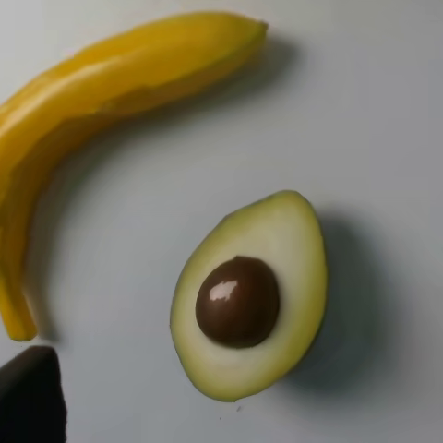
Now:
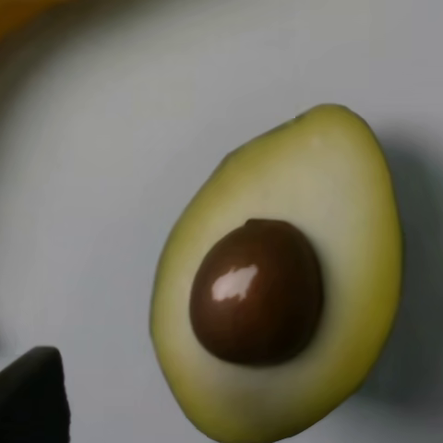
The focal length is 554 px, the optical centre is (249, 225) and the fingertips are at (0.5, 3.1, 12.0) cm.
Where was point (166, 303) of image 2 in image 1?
[181, 306]
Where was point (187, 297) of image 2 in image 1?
[195, 301]
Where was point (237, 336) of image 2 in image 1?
[223, 325]
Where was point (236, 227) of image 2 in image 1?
[228, 260]
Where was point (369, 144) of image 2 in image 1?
[310, 215]
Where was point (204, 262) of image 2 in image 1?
[206, 280]
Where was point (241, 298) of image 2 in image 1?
[226, 299]
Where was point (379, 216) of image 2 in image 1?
[314, 257]
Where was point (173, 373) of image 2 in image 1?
[183, 351]
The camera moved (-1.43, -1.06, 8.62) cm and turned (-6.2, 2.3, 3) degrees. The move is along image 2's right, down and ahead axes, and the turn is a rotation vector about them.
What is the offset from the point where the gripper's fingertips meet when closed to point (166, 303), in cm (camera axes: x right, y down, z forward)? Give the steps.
Match in image 1: (181, 306)
Lens distortion: small
Corrected for the turn = (181, 306) rotated by (6.2, -2.3, -3) degrees = (162, 250)
Disparity in y = 250 - 303 = -53 px
Pixels from centre = 250 - 225 = 25 px
Depth = (focal length * move down - pixels from centre * move ahead) / disparity = (554 * (-1.06) - 25 * 8.62) / (-53) = (-587.24 - 215.5) / (-53) = -802.74 / (-53) = 15.1 cm
Right of the camera = (x - centre x) * depth / focal length = (166 - 249) * 15.1 / 554 = -2.3 cm
Down from the camera = (y - centre y) * depth / focal length = (303 - 225) * 15.1 / 554 = 2.1 cm
From the fingertips = (right, down, depth) - fingertips = (-2.3, 2.1, 15.1) - (0.5, 3.1, 12.0) = (-2.8, -1.0, 3.1) cm
Between the fingers? no
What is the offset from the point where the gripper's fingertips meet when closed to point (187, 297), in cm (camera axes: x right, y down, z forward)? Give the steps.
Match in image 1: (195, 301)
Lens distortion: small
Corrected for the turn = (195, 301) rotated by (6.2, -2.3, -3) degrees = (176, 244)
Disparity in y = 244 - 297 = -53 px
Pixels from centre = 244 - 225 = 19 px
Depth = (focal length * move down - pixels from centre * move ahead) / disparity = (554 * (-1.06) - 19 * 8.62) / (-53) = (-587.24 - 163.78) / (-53) = -751.02 / (-53) = 14.2 cm
Right of the camera = (x - centre x) * depth / focal length = (187 - 249) * 14.2 / 554 = -1.6 cm
Down from the camera = (y - centre y) * depth / focal length = (297 - 225) * 14.2 / 554 = 1.8 cm
From the fingertips = (right, down, depth) - fingertips = (-1.6, 1.8, 14.2) - (0.5, 3.1, 12.0) = (-2.1, -1.3, 2.2) cm
Between the fingers? no
